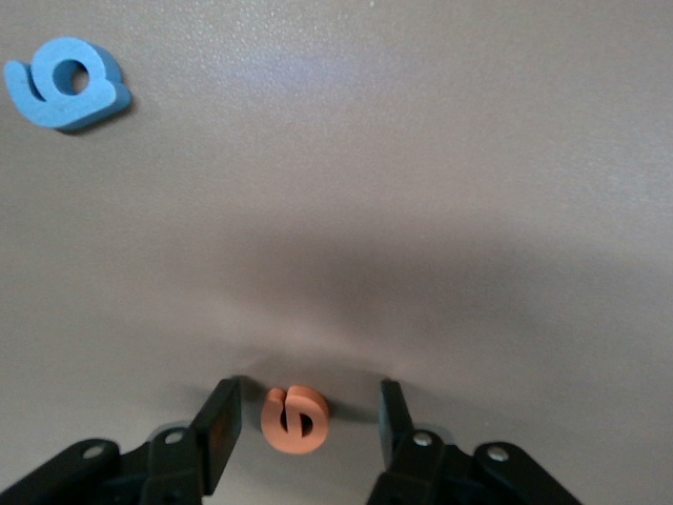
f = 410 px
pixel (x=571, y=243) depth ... 142 millimeters.
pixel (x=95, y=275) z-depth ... 149 millimeters.
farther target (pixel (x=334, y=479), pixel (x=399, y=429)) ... Pixel (x=334, y=479).
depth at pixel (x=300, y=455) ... 163 millimeters.
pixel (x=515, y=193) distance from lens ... 138 millimeters.
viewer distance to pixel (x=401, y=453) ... 108 millimeters.
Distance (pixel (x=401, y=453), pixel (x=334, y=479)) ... 71 millimeters.
